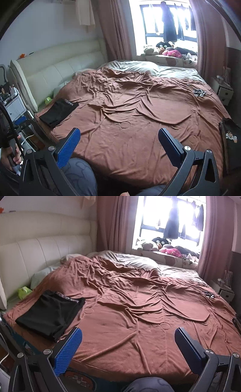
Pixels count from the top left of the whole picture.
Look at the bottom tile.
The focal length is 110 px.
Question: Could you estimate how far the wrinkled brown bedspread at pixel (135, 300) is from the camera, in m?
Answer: roughly 0.686 meters

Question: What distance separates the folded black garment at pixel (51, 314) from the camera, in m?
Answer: roughly 0.436 meters

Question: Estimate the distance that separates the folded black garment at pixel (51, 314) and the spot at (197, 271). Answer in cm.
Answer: roughly 203.3 centimeters

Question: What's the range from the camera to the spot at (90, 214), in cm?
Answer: roughly 151.8 centimeters

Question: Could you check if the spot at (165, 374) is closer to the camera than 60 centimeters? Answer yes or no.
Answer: yes

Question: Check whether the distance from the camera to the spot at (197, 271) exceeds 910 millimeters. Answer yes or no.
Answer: yes

